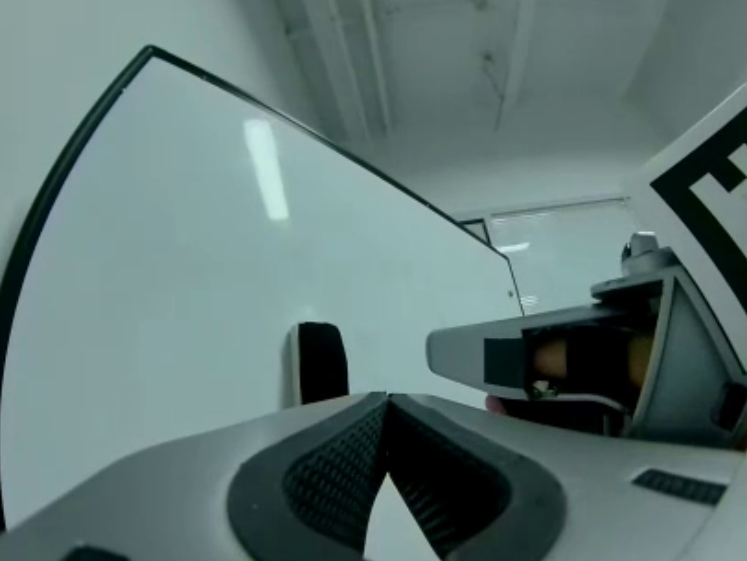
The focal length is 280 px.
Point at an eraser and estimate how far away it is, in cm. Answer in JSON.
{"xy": [324, 361], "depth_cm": 28.3}
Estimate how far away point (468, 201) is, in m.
2.109
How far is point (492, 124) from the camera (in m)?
2.316
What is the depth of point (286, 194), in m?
0.366
